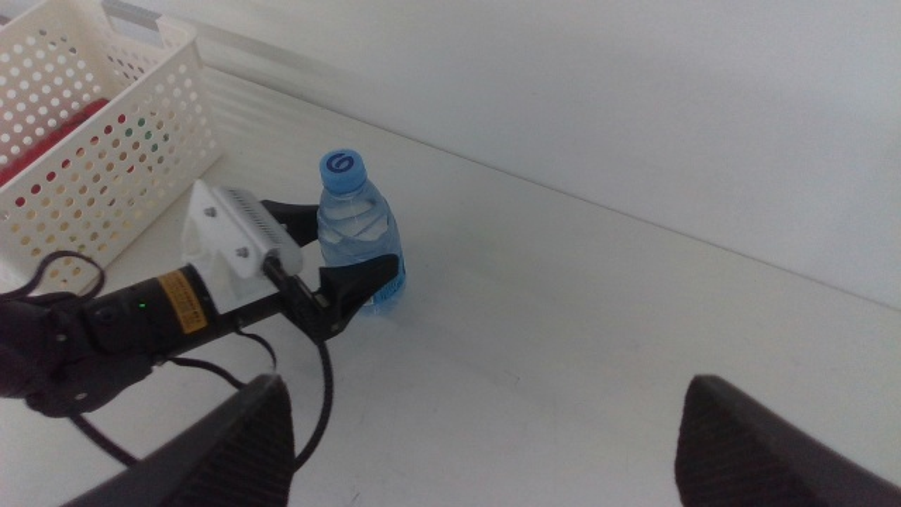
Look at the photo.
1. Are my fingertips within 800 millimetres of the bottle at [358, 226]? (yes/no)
yes
